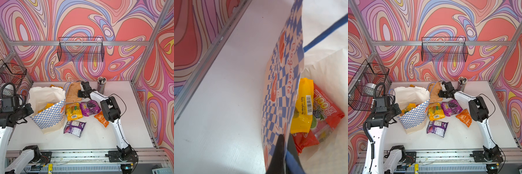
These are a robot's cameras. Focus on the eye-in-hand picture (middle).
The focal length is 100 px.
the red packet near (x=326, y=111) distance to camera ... 25 centimetres
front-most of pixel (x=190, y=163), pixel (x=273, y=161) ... pixel (x=273, y=161)
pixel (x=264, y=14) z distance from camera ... 41 centimetres
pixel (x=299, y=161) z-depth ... 6 centimetres
